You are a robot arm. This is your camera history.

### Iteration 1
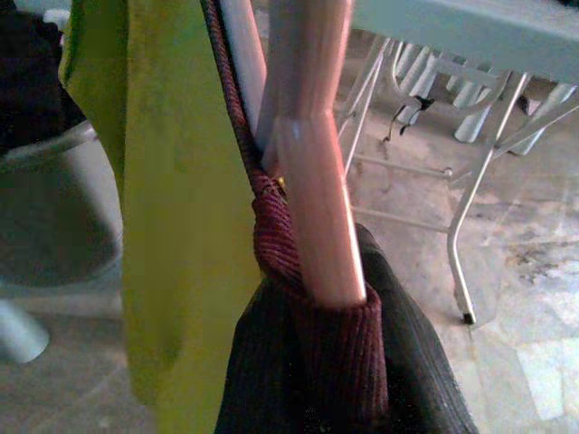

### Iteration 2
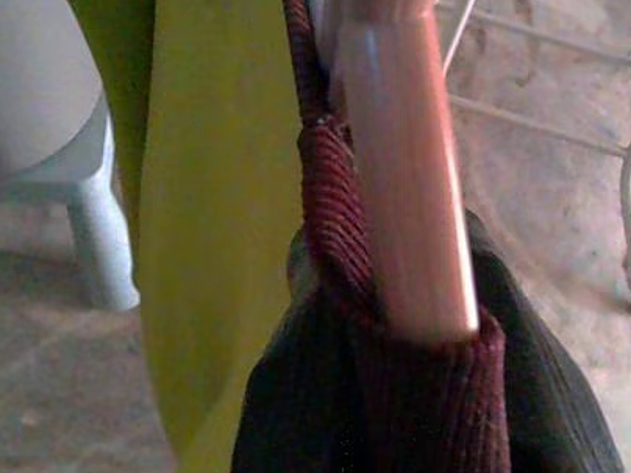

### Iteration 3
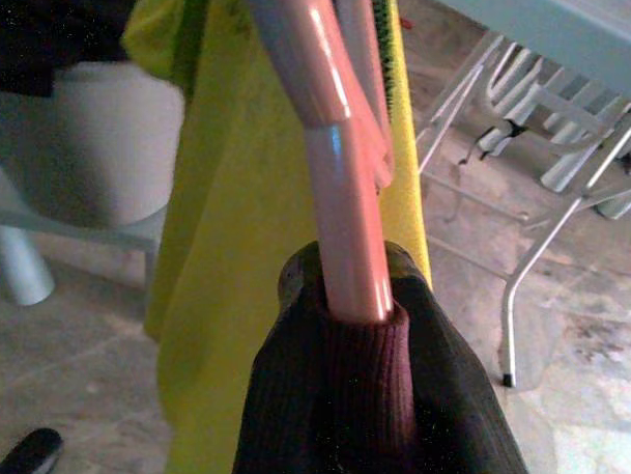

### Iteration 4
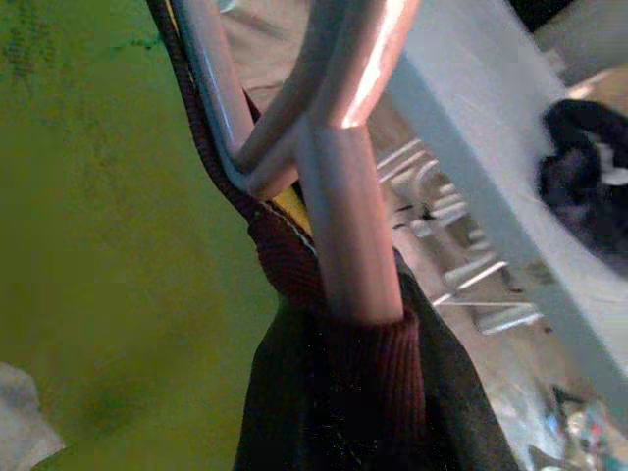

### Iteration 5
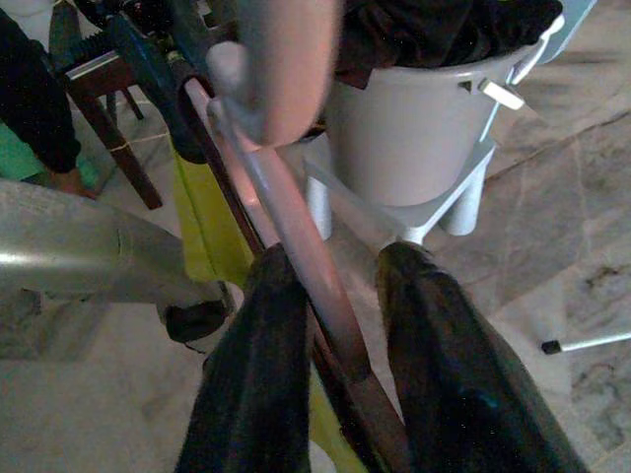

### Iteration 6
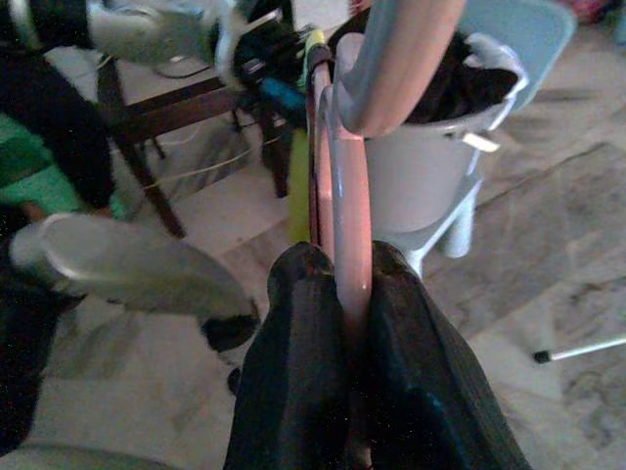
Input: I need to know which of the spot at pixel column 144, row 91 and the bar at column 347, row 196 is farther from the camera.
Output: the spot at pixel column 144, row 91
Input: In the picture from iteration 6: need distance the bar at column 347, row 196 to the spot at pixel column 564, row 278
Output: 114.9 cm
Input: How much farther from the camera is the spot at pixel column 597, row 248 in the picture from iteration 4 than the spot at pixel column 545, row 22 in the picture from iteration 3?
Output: 15.9 cm
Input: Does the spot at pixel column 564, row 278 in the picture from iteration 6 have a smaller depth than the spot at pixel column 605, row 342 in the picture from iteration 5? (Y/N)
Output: N
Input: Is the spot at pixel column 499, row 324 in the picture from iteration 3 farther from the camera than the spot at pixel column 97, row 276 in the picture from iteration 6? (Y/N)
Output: Y
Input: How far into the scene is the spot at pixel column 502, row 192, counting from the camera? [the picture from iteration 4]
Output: 43.9 cm
